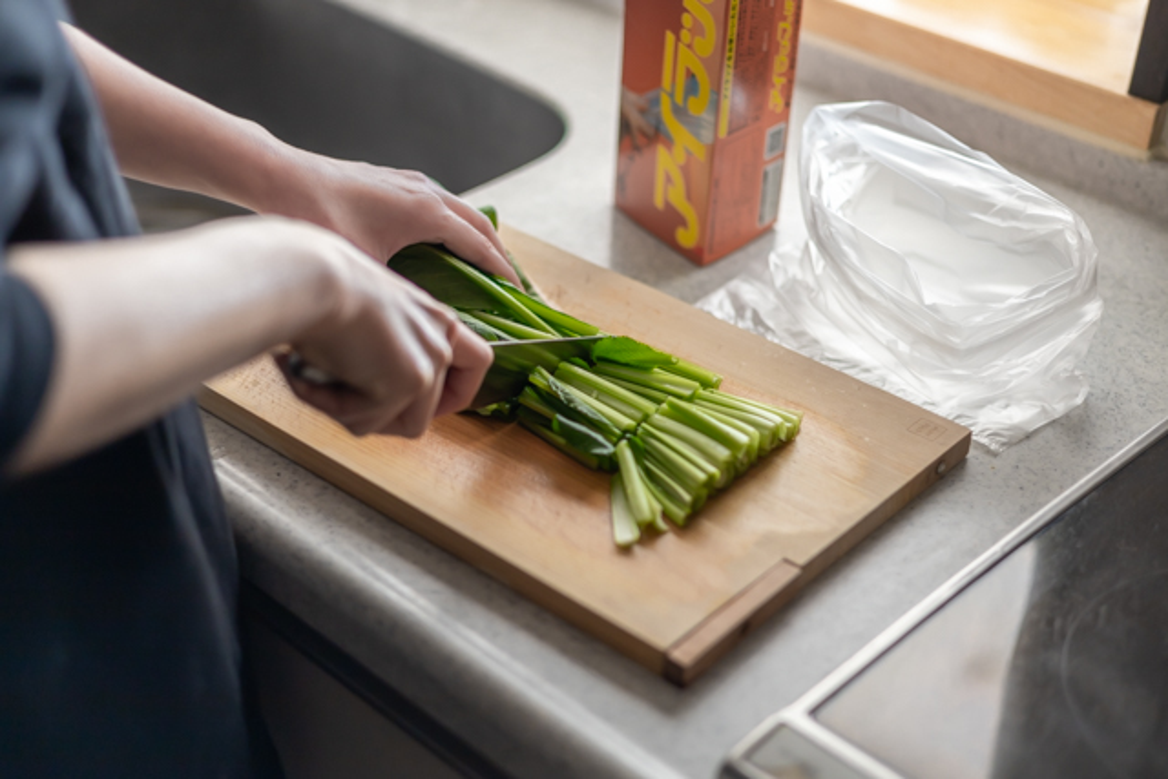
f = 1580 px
(1) Estimate how far the wooden cutting board near column 568, row 498 lies from the point at column 550, row 446 in the physical scene. I need it in millimeters.
Solution: 47 mm
(2) Estimate how far the plastic bag near column 929, row 274 lies from the point at column 471, row 270 in the physical scene. I need it in millimeters.
Solution: 276 mm
(3) Estimate how far the point at column 179, row 624 lies from the point at column 121, row 301 in the physical scene. I need it in millimeters.
Solution: 217 mm
(4) Need depth of the wooden cutting board near column 568, row 498 from the camera. I need it in millimeters.
Solution: 813 mm
(5) How far off is the plastic bag near column 929, row 274 from whoever took this picture, in millimeters?
Solution: 948 mm
